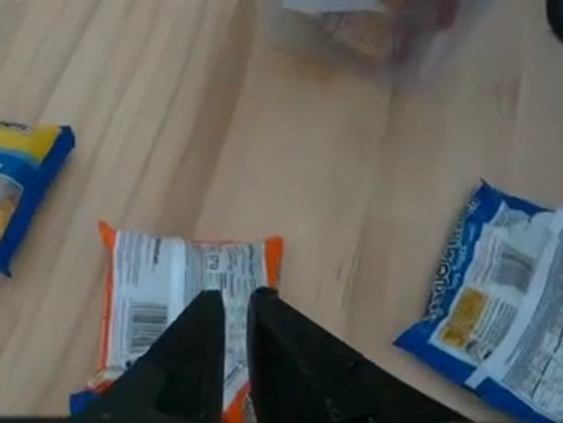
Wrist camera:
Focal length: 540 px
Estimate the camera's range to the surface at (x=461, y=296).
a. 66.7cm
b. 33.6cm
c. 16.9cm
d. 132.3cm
b
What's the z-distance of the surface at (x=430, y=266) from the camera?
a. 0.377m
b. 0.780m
a
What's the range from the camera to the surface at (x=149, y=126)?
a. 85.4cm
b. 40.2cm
b
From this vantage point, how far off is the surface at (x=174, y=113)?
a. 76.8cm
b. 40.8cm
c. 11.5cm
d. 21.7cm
b
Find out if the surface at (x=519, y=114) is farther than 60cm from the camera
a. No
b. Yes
a
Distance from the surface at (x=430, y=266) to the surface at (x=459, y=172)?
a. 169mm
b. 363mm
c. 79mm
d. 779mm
c
